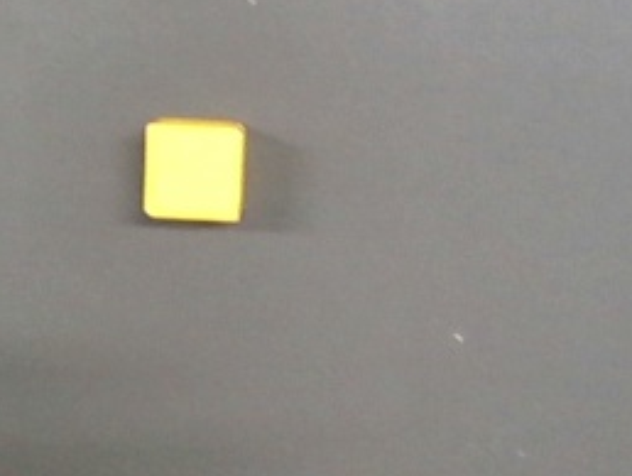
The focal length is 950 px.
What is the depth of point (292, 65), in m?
0.547
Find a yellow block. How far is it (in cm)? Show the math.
Pixel: (194, 180)
Opposite edges: (195, 121), (195, 222)
Span in the image = 222 - 121 = 101 px
Actual span ≈ 5.4 cm
Depth = focal length · actual span / span in the image = 950 · 5.4 / 101 = 50.8 cm
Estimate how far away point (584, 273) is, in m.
0.570
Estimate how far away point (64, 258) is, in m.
0.569
